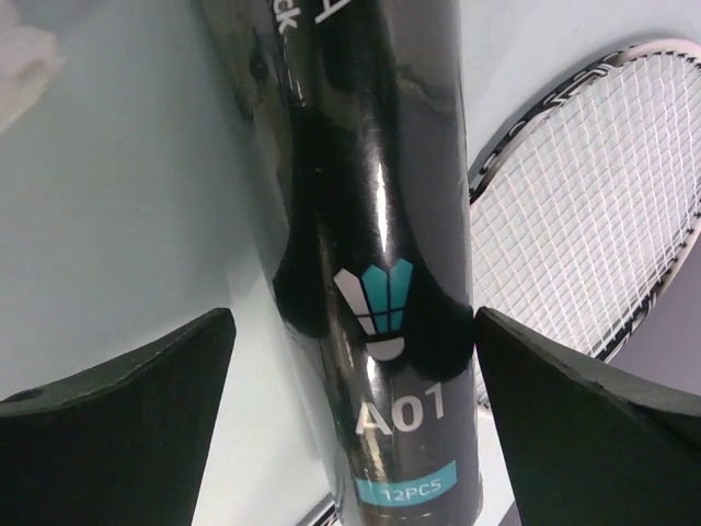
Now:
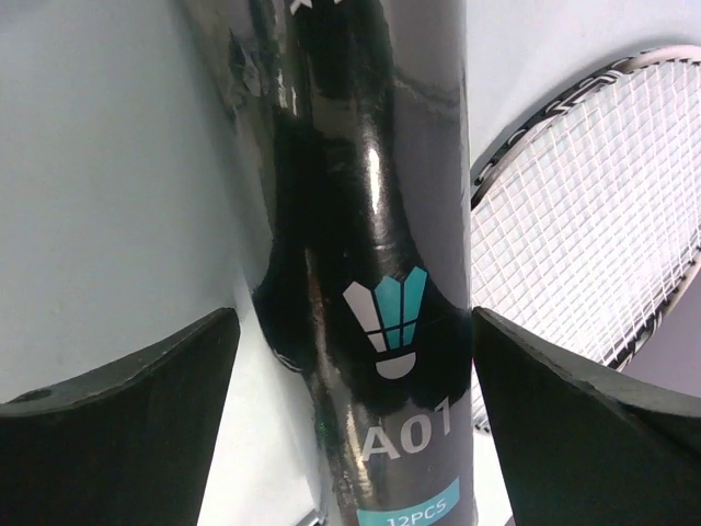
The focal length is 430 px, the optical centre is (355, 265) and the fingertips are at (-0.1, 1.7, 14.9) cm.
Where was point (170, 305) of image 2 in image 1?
[180, 295]
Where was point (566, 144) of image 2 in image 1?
[563, 134]
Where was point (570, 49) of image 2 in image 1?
[565, 44]
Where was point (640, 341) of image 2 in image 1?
[636, 321]
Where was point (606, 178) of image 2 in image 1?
[600, 165]
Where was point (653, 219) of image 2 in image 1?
[645, 204]
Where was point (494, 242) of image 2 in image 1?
[498, 228]
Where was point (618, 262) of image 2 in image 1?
[614, 245]
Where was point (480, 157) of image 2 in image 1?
[484, 147]
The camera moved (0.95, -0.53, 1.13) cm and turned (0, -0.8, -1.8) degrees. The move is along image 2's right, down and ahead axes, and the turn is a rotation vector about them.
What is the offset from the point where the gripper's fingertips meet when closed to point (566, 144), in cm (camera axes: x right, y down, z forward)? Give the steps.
Same point in image 1: (563, 134)
Lens distortion: small
With the camera's turn undone = (563, 134) rotated by (0, 0.8, 1.8) degrees = (575, 140)
Disparity in x = 575 - 566 = 9 px, too small to triangulate
Depth ≈ 19.9 cm
Right of the camera ≈ 9.9 cm
Down from the camera ≈ -5.7 cm
From the fingertips = (right, down, depth) - fingertips = (9.9, -5.7, 19.9) - (-0.1, 1.7, 14.9) = (10.0, -7.4, 5.0) cm
If I closed now, would that point be between the fingertips? no
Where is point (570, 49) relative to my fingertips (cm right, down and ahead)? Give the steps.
Same point in image 1: (565, 44)
Lens distortion: small
With the camera's turn undone = (565, 44) rotated by (0, 0.8, 1.8) degrees = (579, 49)
Disparity in x = 579 - 570 = 9 px, too small to triangulate
Depth ≈ 18.0 cm
Right of the camera ≈ 9.1 cm
Down from the camera ≈ -9.2 cm
From the fingertips = (right, down, depth) - fingertips = (9.1, -9.2, 18.0) - (-0.1, 1.7, 14.9) = (9.2, -10.9, 3.1) cm
If I closed now, would that point be between the fingertips? no
